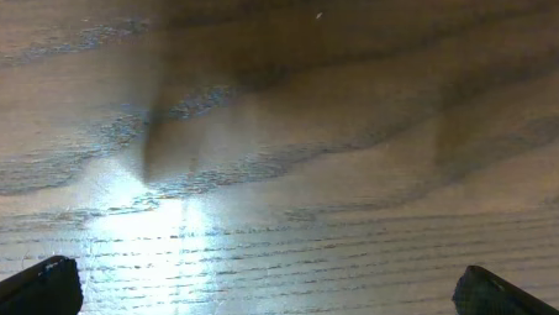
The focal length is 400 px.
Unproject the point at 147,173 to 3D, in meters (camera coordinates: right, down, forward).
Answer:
(-0.041, 0.005, 0.123)

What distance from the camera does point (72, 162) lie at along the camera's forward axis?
12.2 centimetres

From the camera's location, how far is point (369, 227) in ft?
0.424

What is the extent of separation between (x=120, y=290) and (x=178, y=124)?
0.207 ft

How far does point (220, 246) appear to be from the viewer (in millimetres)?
131

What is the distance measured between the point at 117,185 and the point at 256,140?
0.046 m

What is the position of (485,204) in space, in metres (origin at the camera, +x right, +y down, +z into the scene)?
(0.064, 0.015, 0.127)

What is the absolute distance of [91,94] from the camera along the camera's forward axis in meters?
0.116

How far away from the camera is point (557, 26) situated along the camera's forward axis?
0.111 m

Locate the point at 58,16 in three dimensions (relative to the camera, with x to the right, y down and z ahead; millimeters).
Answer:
(-62, -40, 109)

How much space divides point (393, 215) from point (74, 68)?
10.6cm

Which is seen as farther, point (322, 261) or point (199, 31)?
point (322, 261)

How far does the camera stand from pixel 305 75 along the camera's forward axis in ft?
0.377

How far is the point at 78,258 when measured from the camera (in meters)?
0.132

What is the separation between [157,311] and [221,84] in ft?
0.270

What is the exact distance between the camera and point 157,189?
125 millimetres

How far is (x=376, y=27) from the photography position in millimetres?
111

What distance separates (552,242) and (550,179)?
0.022m

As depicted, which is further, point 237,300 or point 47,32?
point 237,300
